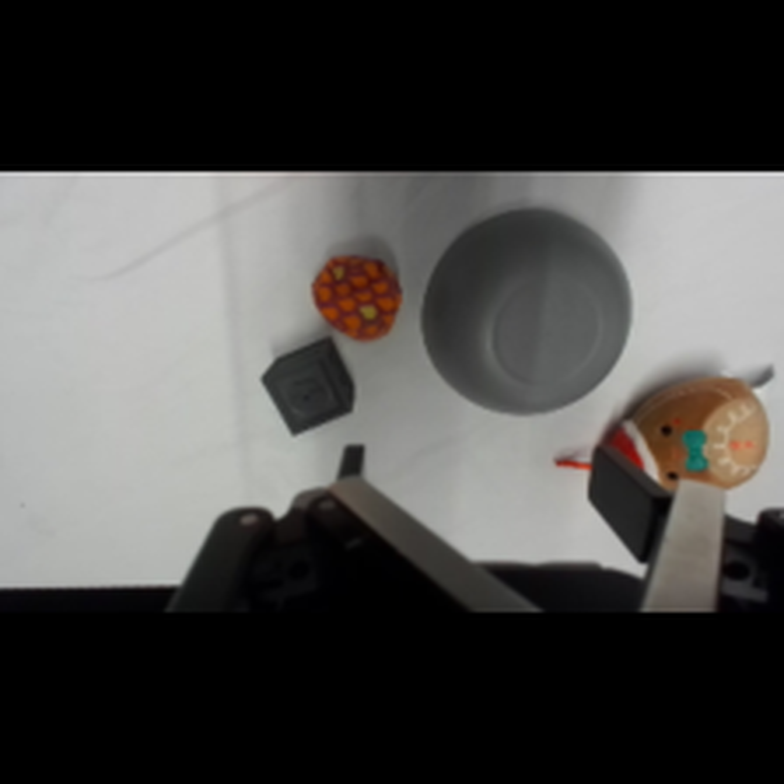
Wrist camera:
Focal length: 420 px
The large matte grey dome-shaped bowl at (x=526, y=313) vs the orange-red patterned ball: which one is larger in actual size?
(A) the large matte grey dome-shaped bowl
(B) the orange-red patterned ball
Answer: A
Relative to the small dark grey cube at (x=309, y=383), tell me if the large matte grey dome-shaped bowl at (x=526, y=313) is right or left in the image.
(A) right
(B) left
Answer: A
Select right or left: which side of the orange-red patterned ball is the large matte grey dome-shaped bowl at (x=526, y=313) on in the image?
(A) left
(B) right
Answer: B
